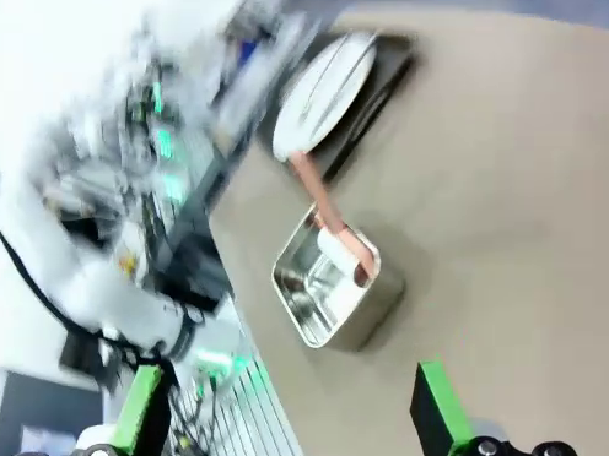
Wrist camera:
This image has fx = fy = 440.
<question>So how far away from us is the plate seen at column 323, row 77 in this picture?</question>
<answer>About 828 mm</answer>
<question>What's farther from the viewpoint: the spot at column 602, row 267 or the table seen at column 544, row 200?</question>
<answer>The table seen at column 544, row 200</answer>
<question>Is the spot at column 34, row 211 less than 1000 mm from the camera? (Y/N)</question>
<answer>Y</answer>
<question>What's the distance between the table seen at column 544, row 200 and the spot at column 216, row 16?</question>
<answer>About 4911 mm</answer>
